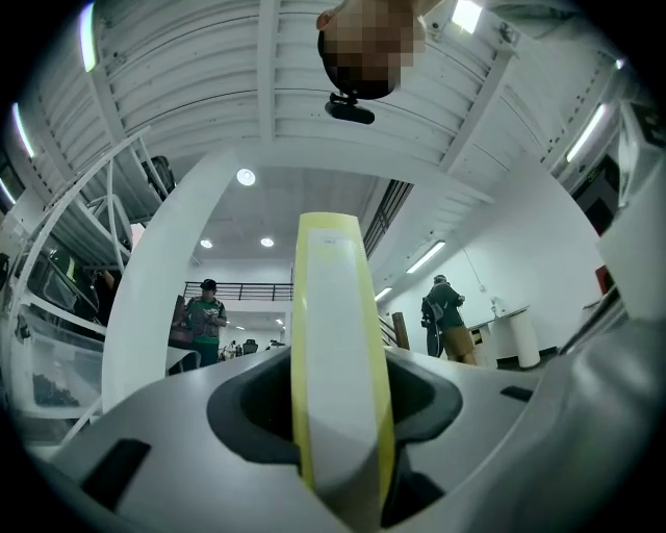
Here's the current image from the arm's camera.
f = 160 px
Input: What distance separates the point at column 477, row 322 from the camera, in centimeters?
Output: The depth is 214.9 centimeters.
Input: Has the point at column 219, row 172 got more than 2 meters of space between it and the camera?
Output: Nope
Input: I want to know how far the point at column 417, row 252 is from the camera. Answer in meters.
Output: Looks like 3.248 meters.
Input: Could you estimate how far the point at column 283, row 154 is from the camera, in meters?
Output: Roughly 1.304 meters.
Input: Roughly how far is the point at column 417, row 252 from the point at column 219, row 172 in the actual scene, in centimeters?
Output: Somewhere around 358.4 centimeters.
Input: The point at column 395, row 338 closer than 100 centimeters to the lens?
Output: Nope
